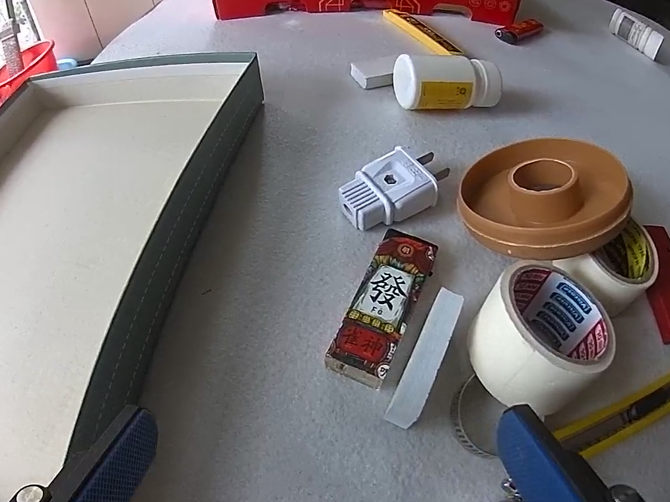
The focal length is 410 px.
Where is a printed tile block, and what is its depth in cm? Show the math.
Pixel: (383, 309)
Edge pixels: (355, 294), (410, 319)
Apparent span = sqrt((410 - 355)^2 + (319 - 294)^2) = 60 px
Real span: about 2.3 cm
Depth = focal length * real span / apparent span = 410 * 2.3 / 60 = 15.7 cm
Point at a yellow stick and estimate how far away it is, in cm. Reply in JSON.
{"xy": [422, 31], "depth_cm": 27.3}
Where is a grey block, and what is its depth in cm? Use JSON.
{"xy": [373, 74], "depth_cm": 23.5}
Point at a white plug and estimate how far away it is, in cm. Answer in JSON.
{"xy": [389, 190], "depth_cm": 17.8}
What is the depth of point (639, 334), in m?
0.156
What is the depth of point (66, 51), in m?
1.174
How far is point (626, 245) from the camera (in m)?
0.161
